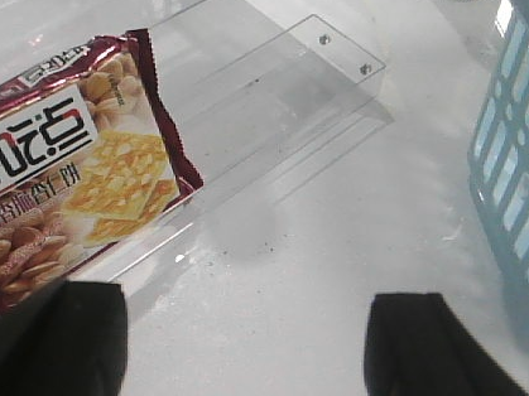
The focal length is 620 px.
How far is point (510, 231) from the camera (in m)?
0.377
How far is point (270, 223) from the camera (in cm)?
41.4
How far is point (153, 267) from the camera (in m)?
0.392
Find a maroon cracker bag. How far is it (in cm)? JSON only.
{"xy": [43, 170], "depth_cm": 32.1}
